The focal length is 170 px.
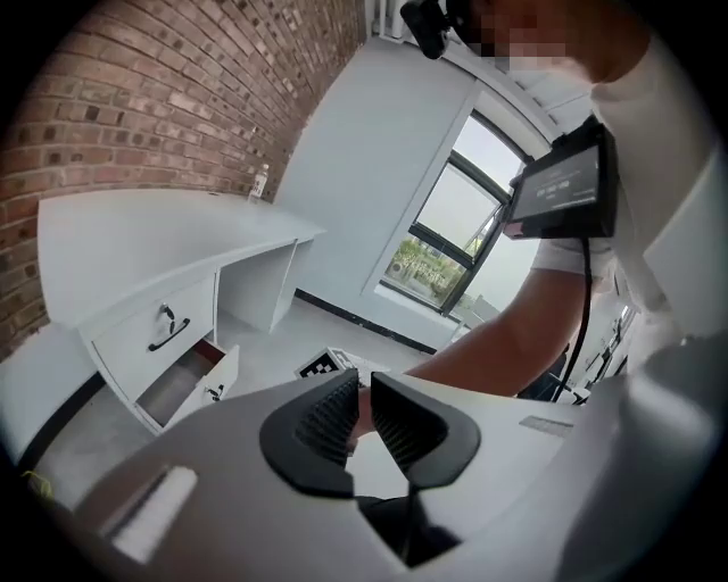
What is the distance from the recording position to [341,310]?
1665mm

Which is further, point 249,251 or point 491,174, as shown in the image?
point 491,174

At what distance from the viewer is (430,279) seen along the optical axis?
1835 mm

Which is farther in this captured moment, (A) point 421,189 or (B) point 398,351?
(B) point 398,351

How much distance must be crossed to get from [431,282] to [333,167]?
149.7 cm

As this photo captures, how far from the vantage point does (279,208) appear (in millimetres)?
1054

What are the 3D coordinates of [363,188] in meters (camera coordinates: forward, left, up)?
(1.260, 0.000, 0.808)

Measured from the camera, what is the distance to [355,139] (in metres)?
1.111

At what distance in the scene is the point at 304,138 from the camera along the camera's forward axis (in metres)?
1.101

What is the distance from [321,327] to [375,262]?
2.424ft

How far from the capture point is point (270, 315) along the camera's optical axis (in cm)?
102.3

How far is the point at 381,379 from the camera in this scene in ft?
0.312

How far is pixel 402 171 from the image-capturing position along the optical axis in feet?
3.947

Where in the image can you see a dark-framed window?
[456,244]

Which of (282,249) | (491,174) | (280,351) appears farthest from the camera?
(491,174)

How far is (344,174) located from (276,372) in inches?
58.35

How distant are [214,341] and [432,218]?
190.9 centimetres

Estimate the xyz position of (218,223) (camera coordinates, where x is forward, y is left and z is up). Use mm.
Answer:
(387, 411, 187)
